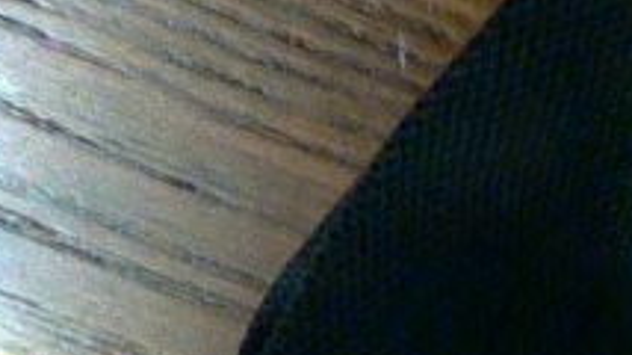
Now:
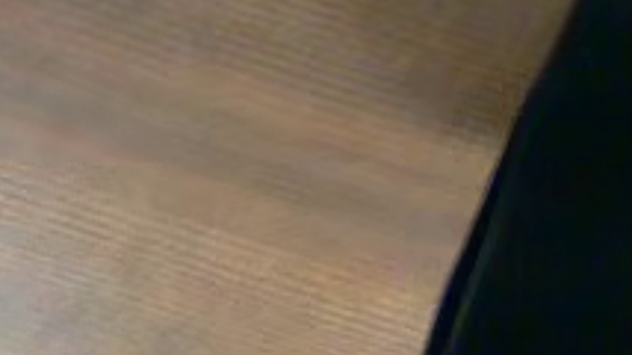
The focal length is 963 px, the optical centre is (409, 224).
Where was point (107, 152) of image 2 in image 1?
[94, 269]
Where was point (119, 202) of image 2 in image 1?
out of view
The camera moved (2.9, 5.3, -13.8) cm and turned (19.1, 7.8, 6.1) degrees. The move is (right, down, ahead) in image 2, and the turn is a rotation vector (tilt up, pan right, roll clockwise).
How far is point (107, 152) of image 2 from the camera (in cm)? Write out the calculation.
Match in image 1: (94, 269)
Lens distortion: small
Without the rotation = (94, 269) rotated by (-19.1, -7.8, -6.1) degrees = (-68, 670)
Parallax in y = 670 − 152 = 518 px
Pixels from centre = 670 − 224 = 446 px
Depth = (focal length × move down − pixels from centre × move ahead) ÷ parallax = (963 × 5.3 − 446 × (-13.8)) ÷ 518 = (5103.9 − (-6154.8)) ÷ 518 = 11258.7 ÷ 518 = 21.7 cm
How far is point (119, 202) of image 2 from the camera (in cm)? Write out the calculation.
Match in image 1: out of view, so can't triangulate
Depth by eye ≈ 21.9 cm
